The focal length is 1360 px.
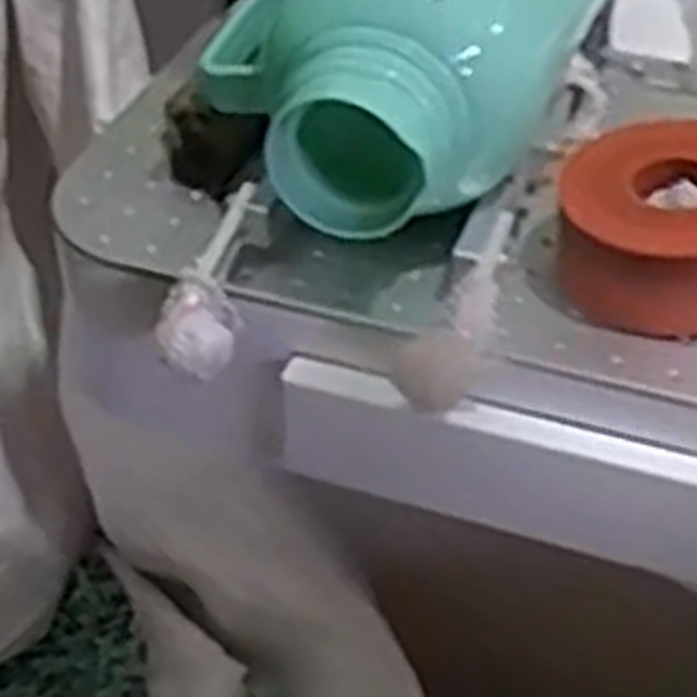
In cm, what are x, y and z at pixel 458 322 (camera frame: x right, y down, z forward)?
(4.7, -1.1, 58.6)

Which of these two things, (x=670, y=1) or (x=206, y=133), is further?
(x=670, y=1)

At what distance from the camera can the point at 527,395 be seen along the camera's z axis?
0.596 meters

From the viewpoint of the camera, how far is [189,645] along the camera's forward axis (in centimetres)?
112.6

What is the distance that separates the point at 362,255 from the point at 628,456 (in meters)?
0.161

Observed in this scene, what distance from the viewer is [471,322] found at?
0.590 metres

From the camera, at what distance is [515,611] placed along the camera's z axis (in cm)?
92.5

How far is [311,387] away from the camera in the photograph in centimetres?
63.8

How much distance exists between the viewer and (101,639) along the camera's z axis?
1.185 metres

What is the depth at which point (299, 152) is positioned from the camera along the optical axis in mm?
585

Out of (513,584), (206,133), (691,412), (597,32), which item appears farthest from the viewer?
(513,584)

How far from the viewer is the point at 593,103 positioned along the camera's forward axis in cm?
71.9

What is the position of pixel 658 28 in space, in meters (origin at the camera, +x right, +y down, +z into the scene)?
(0.173, -0.179, 0.783)

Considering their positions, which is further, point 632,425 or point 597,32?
point 597,32

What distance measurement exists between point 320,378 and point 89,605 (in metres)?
0.639

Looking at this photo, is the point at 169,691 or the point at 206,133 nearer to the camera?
the point at 206,133

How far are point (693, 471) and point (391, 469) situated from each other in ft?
0.526

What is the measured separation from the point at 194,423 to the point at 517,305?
0.630 ft

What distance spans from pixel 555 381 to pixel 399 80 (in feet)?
0.478

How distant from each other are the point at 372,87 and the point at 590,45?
232 mm

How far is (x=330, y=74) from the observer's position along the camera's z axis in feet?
1.892

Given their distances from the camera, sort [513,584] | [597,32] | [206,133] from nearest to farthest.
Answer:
[206,133]
[597,32]
[513,584]

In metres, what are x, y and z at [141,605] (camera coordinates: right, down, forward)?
(-0.186, 0.232, 1.206)
